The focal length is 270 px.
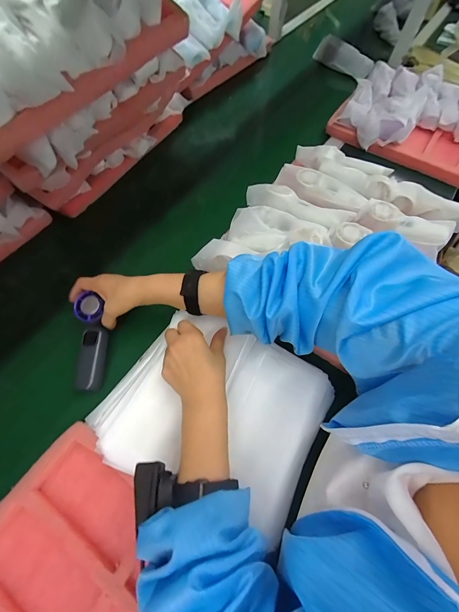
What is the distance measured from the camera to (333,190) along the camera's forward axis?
0.539 metres

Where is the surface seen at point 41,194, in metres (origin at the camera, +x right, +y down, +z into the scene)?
(-0.365, -0.214, 0.526)

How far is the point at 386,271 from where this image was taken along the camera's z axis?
27.8 cm

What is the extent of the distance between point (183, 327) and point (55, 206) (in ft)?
1.328

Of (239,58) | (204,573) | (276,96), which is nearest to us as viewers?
(204,573)

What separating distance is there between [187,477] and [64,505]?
0.187m

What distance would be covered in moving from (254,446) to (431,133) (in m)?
0.929

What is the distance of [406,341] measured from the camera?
0.776 ft

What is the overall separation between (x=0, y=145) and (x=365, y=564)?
647mm

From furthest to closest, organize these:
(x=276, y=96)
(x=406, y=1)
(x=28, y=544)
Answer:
(x=406, y=1)
(x=276, y=96)
(x=28, y=544)

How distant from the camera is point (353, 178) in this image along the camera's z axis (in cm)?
56.0

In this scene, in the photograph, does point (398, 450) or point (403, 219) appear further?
point (403, 219)

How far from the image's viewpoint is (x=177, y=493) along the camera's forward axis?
0.261 m

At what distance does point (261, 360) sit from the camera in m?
0.414

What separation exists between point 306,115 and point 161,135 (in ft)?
2.021

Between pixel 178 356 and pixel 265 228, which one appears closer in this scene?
pixel 178 356

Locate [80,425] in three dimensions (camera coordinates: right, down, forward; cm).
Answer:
(-20.7, 16.8, 37.3)

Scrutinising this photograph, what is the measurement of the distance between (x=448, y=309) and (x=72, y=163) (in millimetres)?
591

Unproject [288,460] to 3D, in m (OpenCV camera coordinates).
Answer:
(0.083, 0.217, 0.371)

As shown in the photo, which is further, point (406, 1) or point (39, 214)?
point (406, 1)

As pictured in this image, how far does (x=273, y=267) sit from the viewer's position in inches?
12.24

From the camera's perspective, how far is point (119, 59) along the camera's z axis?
0.449 m

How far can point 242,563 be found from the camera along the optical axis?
0.220 m
